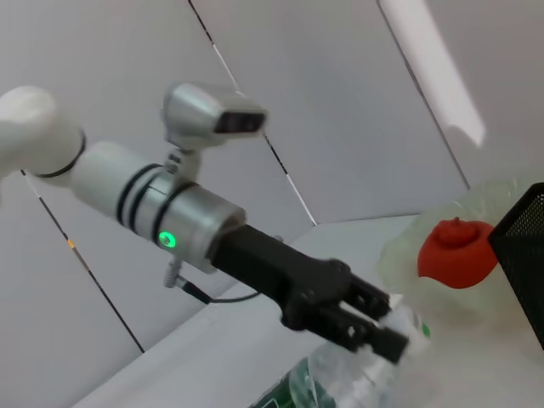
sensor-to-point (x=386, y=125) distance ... 73.7 centimetres
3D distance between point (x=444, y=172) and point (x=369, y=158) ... 13.5 centimetres
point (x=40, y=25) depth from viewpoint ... 83.6 centimetres
